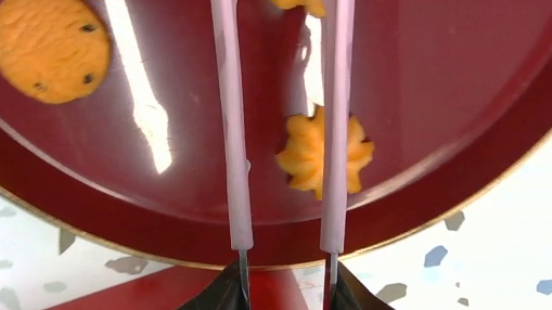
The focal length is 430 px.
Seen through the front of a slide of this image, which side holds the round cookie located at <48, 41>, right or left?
left
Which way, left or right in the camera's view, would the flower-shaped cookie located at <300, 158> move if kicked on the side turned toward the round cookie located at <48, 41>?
right
